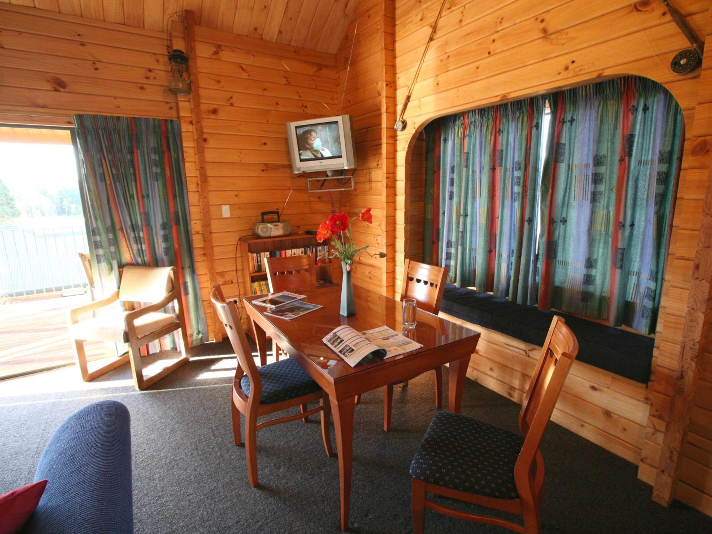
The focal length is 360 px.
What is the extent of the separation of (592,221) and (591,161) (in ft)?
1.19

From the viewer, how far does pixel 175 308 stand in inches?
127

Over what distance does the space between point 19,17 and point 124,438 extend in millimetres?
3198

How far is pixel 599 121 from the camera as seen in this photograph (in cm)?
213

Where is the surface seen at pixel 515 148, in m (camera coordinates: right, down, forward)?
(1.16, -0.86, 2.62)

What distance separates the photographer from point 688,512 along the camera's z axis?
5.28 ft

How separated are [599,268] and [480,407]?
1160mm

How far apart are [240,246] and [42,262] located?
257 centimetres

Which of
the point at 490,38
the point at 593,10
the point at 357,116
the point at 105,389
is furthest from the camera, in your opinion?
the point at 357,116

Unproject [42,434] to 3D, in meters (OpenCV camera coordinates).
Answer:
(-1.96, 1.05, 2.26)

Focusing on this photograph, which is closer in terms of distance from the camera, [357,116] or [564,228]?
[564,228]

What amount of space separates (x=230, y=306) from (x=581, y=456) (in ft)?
6.58

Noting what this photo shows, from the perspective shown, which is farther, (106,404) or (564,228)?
(564,228)

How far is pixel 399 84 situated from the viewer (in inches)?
122

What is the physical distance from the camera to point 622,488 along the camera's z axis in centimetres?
175

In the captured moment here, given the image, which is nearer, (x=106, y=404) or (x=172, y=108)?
(x=106, y=404)

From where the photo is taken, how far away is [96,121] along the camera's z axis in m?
2.90

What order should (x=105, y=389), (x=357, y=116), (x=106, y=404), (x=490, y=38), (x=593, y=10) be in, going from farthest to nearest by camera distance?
(x=357, y=116), (x=105, y=389), (x=490, y=38), (x=593, y=10), (x=106, y=404)

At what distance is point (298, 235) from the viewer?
369cm

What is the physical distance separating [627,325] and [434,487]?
164 centimetres

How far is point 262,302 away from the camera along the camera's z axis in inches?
90.3

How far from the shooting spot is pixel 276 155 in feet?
12.1

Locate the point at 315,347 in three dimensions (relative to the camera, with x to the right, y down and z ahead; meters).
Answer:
(-0.18, 0.37, 1.64)
